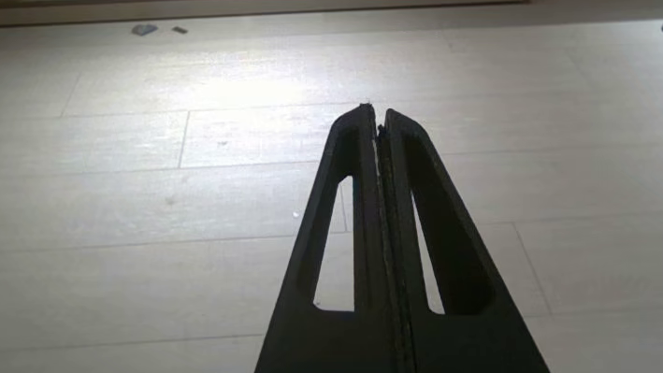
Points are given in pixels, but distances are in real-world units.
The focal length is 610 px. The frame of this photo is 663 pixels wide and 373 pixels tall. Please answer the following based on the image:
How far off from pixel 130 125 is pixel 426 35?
783mm

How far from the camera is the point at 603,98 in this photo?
135.8 centimetres

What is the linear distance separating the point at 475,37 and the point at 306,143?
0.61 meters

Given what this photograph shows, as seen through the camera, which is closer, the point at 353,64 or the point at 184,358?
the point at 184,358

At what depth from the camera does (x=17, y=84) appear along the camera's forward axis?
1.42 m

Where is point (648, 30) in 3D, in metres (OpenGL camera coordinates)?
(0.839, 0.415, -1.588)

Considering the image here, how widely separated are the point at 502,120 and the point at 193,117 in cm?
66.8

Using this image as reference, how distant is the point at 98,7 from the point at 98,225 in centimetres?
79.0

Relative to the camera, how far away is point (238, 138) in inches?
49.40

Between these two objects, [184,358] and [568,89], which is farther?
[568,89]

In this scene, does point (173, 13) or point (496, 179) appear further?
point (173, 13)

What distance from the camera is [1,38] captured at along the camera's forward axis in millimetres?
1574

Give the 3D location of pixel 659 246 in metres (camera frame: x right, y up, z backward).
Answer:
(0.554, -0.100, -1.031)

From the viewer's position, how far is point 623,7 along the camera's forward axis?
66.30 inches

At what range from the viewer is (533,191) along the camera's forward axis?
1135 millimetres

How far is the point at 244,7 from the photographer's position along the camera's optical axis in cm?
163.9

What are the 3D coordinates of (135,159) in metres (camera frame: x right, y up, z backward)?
(-0.394, 0.056, -1.211)

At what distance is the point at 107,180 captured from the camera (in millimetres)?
1166

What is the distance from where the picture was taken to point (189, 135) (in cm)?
126.7

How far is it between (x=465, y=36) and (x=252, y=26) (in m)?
0.56

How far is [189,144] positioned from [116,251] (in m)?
0.30
